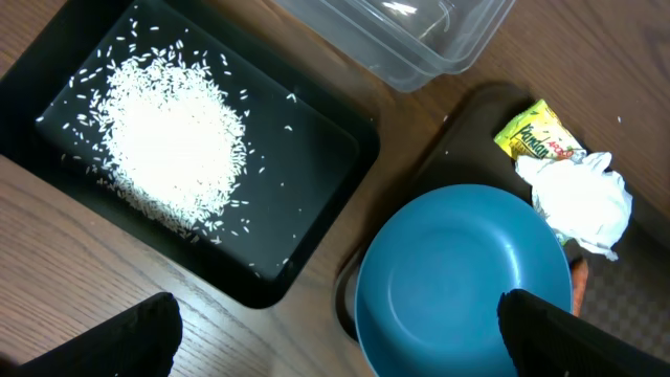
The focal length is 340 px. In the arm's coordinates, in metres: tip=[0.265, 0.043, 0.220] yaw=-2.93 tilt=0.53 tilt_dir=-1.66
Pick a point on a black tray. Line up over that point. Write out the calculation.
Black tray: at (315, 158)
Where the gripper would land: (295, 235)
Gap right in the image ≈ 0.018 m
Gap up in the image ≈ 0.073 m
Image right, in the arm's axes = (cos(yaw), sin(yaw)) = (cos(-2.93), sin(-2.93)) = (-0.978, -0.210)
Image up, in the arm's axes = (-sin(yaw), cos(yaw)) = (0.210, -0.978)
Move = gap right · image right + gap up · image up = 0.018 · (-0.978, -0.210) + 0.073 · (0.210, -0.978) = (-0.002, -0.075) m
New position = tip + move = (0.265, 0.043) + (-0.002, -0.075) = (0.263, -0.032) m
Distance to move = √((-0.002)² + (-0.075)²) = 0.075 m
Lined up to begin with (within 0.02 m)? 0.075 ≥ 0.02, so no
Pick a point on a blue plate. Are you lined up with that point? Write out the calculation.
Blue plate: at (466, 246)
Where the gripper would land: (295, 235)
Gap right in the image ≈ 0.169 m
Gap up in the image ≈ -0.012 m
Image right, in the arm's axes = (cos(yaw), sin(yaw)) = (cos(-2.93), sin(-2.93)) = (-0.978, -0.210)
Image up, in the arm's axes = (-sin(yaw), cos(yaw)) = (0.210, -0.978)
Move = gap right · image right + gap up · image up = 0.169 · (-0.978, -0.210) + (-0.012) · (0.210, -0.978) = (-0.168, -0.024) m
New position = tip + move = (0.265, 0.043) + (-0.168, -0.024) = (0.097, 0.019) m
Distance to move = √((-0.168)² + (-0.024)²) = 0.170 m
Lined up (within 0.02 m)? 0.170 ≥ 0.02, so no
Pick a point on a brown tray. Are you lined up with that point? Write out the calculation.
Brown tray: at (626, 303)
Where the gripper would land: (295, 235)
Gap right in the image ≈ 0.361 m
Gap up in the image ≈ -0.077 m
Image right, in the arm's axes = (cos(yaw), sin(yaw)) = (cos(-2.93), sin(-2.93)) = (-0.978, -0.210)
Image up, in the arm's axes = (-sin(yaw), cos(yaw)) = (0.210, -0.978)
Move = gap right · image right + gap up · image up = 0.361 · (-0.978, -0.210) + (-0.077) · (0.210, -0.978) = (-0.369, -0.001) m
New position = tip + move = (0.265, 0.043) + (-0.369, -0.001) = (-0.104, 0.042) m
Distance to move = √((-0.369)² + (-0.001)²) = 0.369 m
Lined up (within 0.02 m)? 0.369 ≥ 0.02, so no
